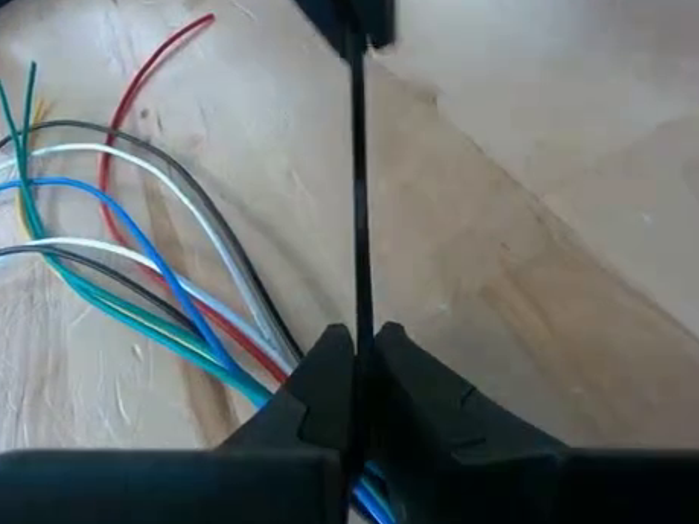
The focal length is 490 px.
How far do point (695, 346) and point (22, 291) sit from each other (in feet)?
0.60

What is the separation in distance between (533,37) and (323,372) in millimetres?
127

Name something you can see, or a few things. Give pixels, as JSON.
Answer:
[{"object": "cables", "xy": [119, 274]}]

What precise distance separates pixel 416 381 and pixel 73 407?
9.7 cm

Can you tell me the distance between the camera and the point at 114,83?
21.7 cm

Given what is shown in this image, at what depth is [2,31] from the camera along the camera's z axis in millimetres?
292

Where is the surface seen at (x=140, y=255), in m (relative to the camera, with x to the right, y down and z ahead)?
(-0.064, -0.002, 0.146)

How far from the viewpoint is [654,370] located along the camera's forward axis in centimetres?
9.6

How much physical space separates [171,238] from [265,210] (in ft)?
0.10

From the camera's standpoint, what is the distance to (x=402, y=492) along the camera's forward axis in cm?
7.9

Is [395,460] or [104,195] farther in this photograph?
[104,195]

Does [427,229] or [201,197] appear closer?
[427,229]

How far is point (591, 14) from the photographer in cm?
15.3

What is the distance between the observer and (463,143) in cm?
14.0

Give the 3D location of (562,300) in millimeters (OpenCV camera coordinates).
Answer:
(45, 8, 108)

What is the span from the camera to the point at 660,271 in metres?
0.11

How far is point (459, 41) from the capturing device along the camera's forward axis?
161 mm
